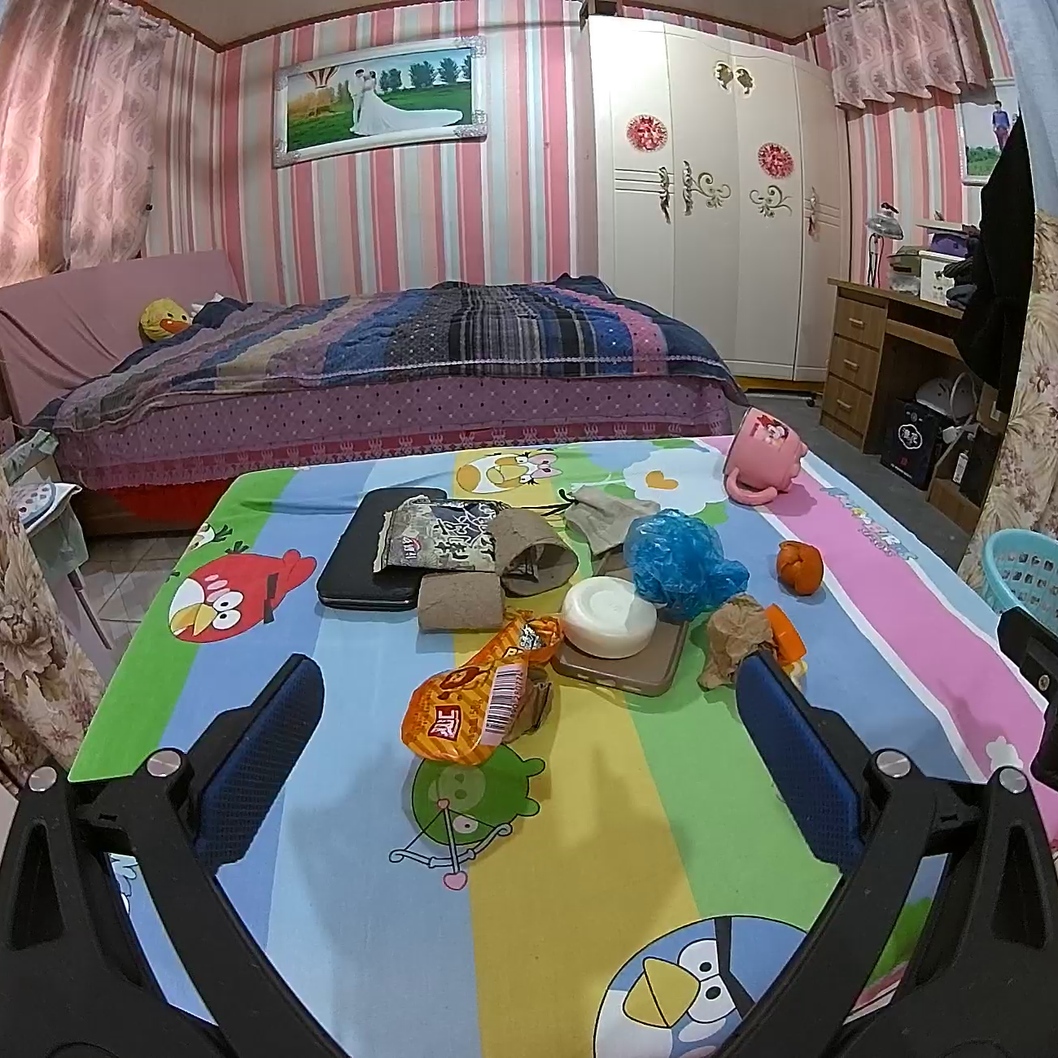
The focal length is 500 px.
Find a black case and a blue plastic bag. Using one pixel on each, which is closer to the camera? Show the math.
Black case: pixel (347, 582), depth ≈ 34.4 cm
Blue plastic bag: pixel (682, 570), depth ≈ 28.5 cm
Compare the depths: 28.5 < 34.4
Answer: blue plastic bag
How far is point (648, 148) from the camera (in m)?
1.953
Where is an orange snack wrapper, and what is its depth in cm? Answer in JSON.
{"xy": [461, 714], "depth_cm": 21.6}
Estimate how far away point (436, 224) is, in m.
2.597
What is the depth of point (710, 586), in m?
0.302
